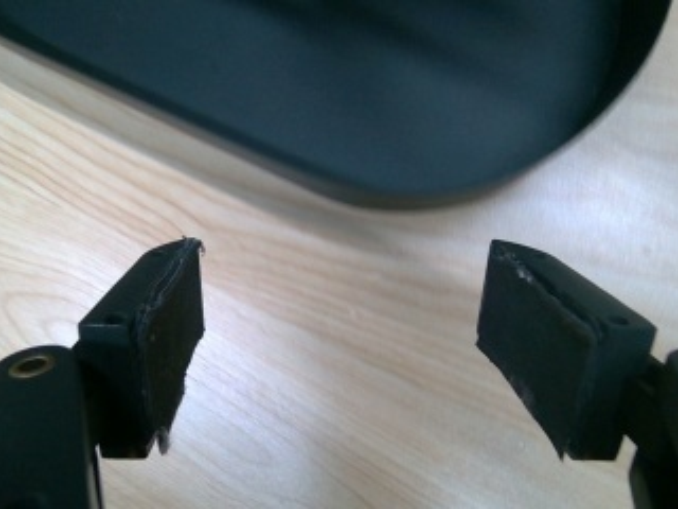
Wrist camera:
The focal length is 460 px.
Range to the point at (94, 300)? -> 17.3 cm
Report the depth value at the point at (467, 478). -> 15.9 cm
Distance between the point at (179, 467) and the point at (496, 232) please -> 14.3 cm
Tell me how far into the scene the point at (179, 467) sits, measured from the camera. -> 16.5 cm
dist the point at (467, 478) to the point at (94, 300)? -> 15.1 cm
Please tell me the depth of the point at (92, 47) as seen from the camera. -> 18.2 cm
